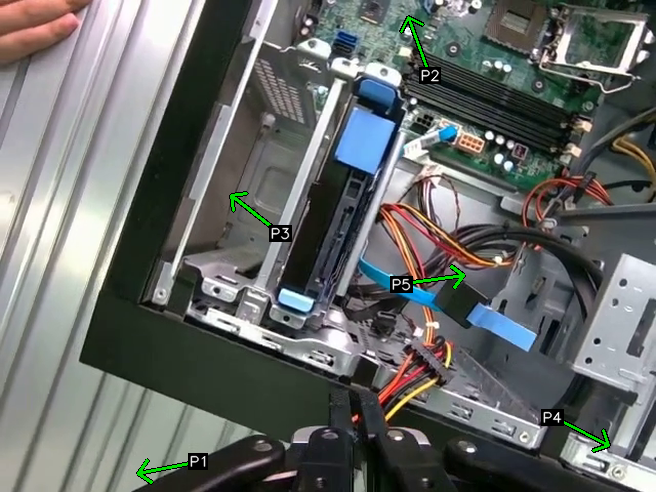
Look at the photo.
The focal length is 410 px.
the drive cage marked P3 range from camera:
32.7cm.
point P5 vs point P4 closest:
Point P4.
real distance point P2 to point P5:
21.7cm.
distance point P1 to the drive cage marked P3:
26.8cm.
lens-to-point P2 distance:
32.3cm.
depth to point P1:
36.6cm.
